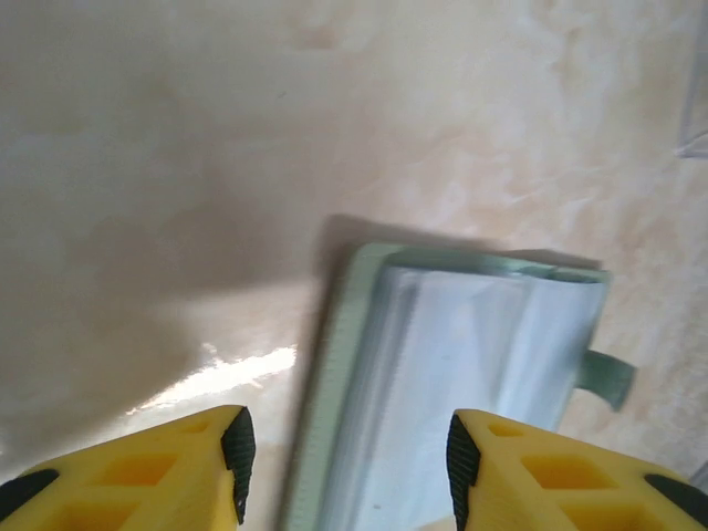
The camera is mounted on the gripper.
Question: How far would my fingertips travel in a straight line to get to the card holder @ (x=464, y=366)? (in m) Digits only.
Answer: 0.062

